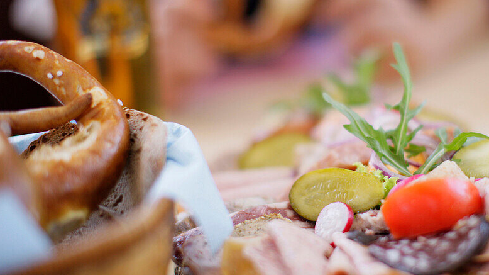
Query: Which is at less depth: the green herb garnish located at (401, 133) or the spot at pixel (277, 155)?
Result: The green herb garnish located at (401, 133)
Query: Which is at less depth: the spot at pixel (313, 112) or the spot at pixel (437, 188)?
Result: The spot at pixel (437, 188)
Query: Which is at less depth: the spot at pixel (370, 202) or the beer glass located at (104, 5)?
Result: The spot at pixel (370, 202)
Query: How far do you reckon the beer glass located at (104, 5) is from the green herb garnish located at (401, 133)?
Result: About 14.5 inches
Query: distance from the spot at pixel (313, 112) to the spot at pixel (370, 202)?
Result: About 10.7 inches
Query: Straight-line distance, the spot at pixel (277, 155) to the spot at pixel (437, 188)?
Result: About 9.7 inches
